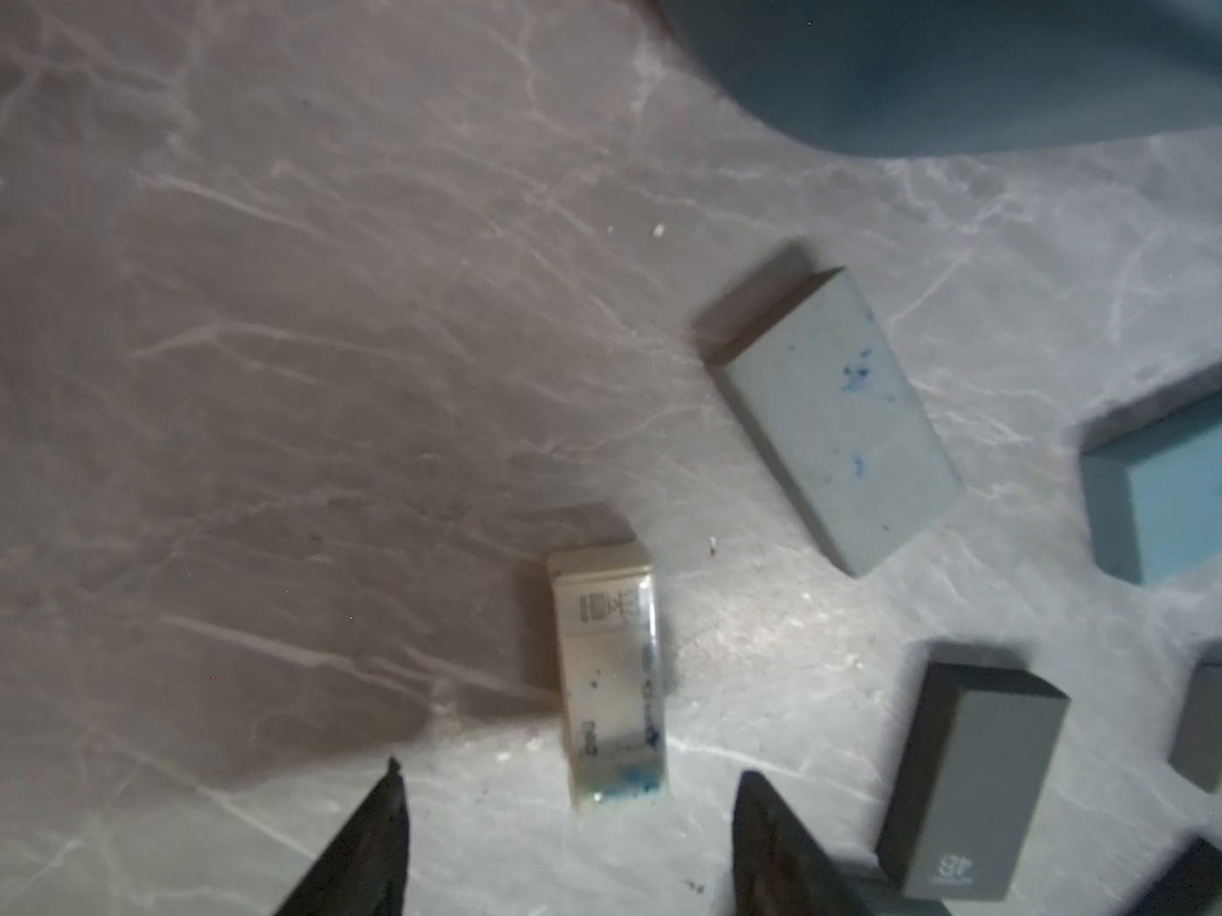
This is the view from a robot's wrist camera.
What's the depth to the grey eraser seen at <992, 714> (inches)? 4.4 in
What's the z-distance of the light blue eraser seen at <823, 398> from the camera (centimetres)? 9.6 cm
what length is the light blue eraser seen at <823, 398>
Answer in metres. 0.044 m
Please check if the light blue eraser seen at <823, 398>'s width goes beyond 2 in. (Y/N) N
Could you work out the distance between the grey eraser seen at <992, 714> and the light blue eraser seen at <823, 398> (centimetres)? 7.0 cm
